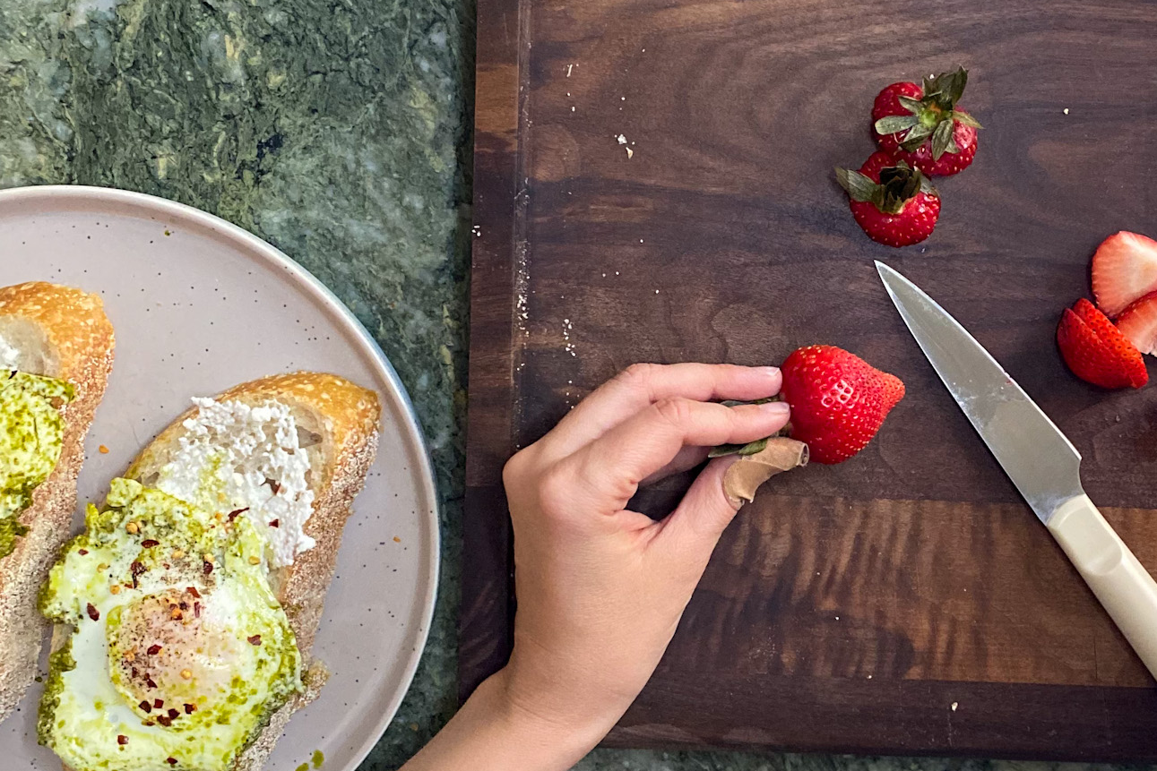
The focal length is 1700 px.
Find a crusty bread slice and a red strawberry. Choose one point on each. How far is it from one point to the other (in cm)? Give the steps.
Crusty bread slice: pixel (294, 585), depth ≈ 55.6 cm
Red strawberry: pixel (835, 401), depth ≈ 54.8 cm
Offset in the image plane ≈ 18.7 cm
Depth offset = 55.6 − 54.8 = 0.8 cm
Total distance = √(offset in the image plane² + depth offset²) = √(18.7² + 0.8²) = 18.7 cm
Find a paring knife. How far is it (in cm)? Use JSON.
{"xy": [1071, 513], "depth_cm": 56.6}
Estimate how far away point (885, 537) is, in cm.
57.7
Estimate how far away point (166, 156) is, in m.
0.587
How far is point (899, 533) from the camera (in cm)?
57.7
